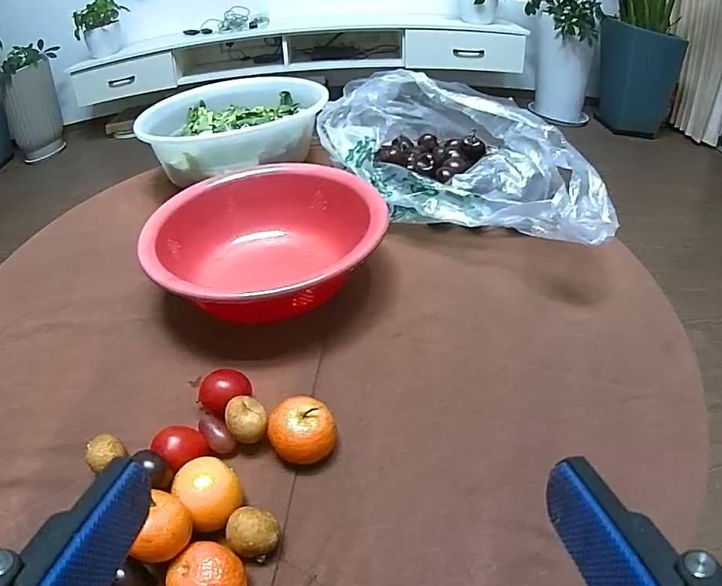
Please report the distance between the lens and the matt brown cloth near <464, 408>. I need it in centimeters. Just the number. 29.0
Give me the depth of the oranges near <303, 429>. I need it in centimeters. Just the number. 24.8
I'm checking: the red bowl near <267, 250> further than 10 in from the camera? yes
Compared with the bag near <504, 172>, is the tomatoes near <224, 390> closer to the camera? yes
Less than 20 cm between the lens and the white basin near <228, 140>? no
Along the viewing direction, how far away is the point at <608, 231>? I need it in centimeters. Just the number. 33.1
